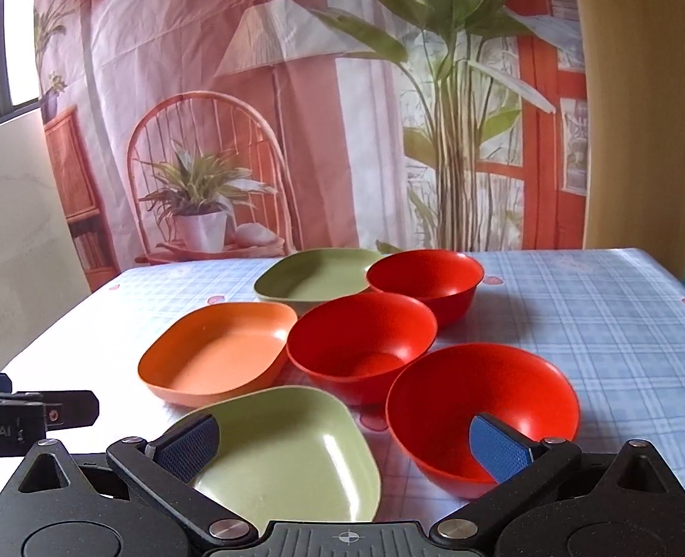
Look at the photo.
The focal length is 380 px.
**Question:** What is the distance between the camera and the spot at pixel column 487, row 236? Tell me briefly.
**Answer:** 61.6 centimetres.

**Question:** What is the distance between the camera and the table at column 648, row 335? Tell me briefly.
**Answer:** 30.1 centimetres.

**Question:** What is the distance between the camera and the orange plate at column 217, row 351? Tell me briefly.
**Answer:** 38.5 centimetres.

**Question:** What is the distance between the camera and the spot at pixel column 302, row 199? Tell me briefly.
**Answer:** 69.8 centimetres.

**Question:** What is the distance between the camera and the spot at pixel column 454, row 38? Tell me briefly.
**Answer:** 49.3 centimetres.

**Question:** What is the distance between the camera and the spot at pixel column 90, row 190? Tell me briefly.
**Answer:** 83.8 centimetres.

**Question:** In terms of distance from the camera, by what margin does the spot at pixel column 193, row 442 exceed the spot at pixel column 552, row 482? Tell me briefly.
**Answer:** About 4.1 centimetres.

